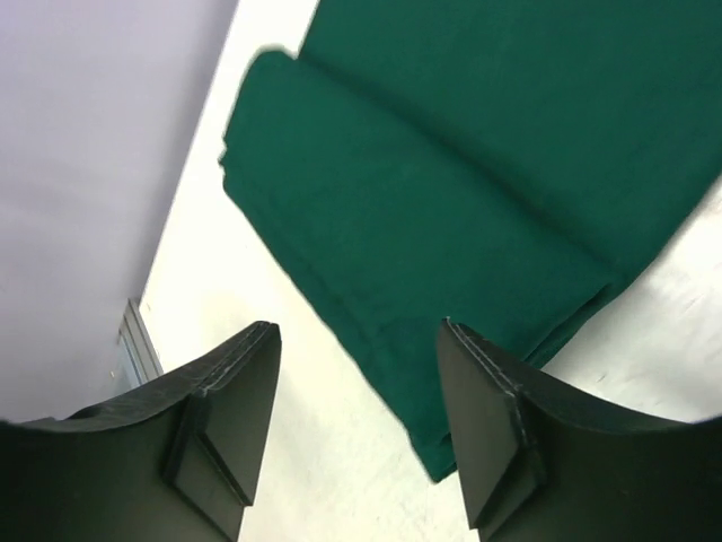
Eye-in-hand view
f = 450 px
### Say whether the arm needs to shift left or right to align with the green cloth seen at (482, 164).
right

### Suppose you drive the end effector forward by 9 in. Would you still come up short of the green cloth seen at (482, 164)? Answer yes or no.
No

